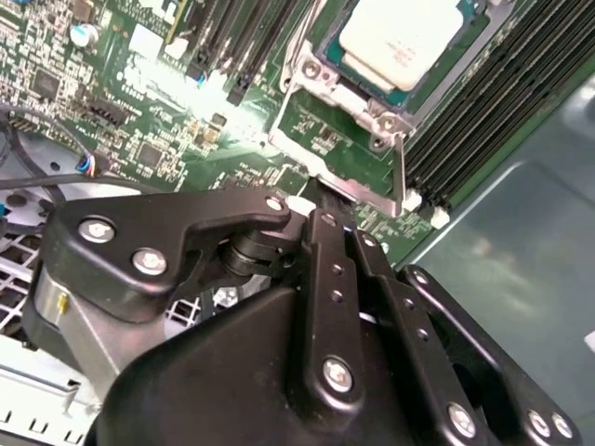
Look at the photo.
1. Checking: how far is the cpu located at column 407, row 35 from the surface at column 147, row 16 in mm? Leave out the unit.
117
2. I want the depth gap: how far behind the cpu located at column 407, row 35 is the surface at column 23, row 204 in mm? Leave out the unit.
74
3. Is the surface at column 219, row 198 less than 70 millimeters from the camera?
no
